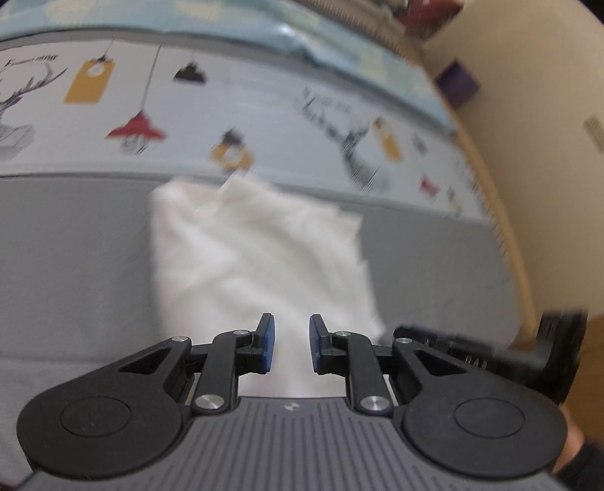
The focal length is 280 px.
From this vantage point, how far off is the point at (298, 300)? Use cm. Leave out the unit.
Answer: 27.8
Estimate the camera's range to the point at (470, 422). Use cm. Leave out the unit.
Answer: 4.6
depth from camera for the point at (68, 173)
Use cm. Leave out the unit.
Answer: 22.5
closer one? the point at (173, 71) / the point at (485, 91)
Answer: point at (173, 71)
The point at (346, 17) is less than 200cm from camera, true?
Answer: yes
